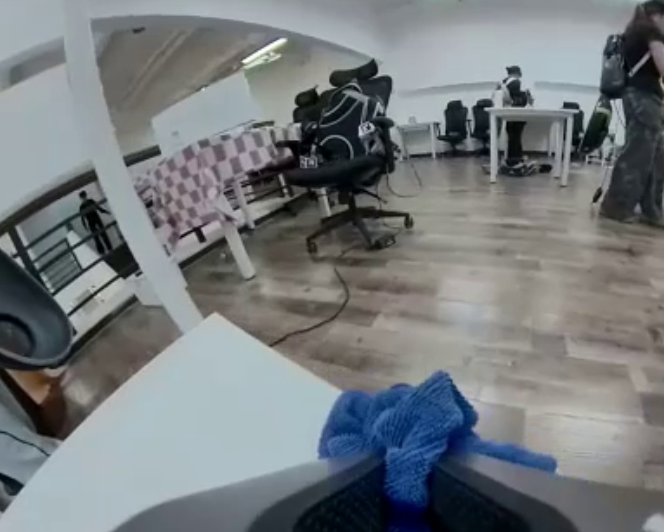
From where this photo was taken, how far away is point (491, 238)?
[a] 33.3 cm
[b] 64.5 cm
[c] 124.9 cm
c
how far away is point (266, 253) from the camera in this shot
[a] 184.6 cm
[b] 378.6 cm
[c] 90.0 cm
a
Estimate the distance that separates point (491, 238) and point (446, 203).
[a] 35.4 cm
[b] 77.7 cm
b
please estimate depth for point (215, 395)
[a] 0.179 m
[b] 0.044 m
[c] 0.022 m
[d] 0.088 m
a
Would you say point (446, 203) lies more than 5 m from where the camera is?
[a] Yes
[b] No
b
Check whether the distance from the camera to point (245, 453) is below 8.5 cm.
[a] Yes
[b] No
b
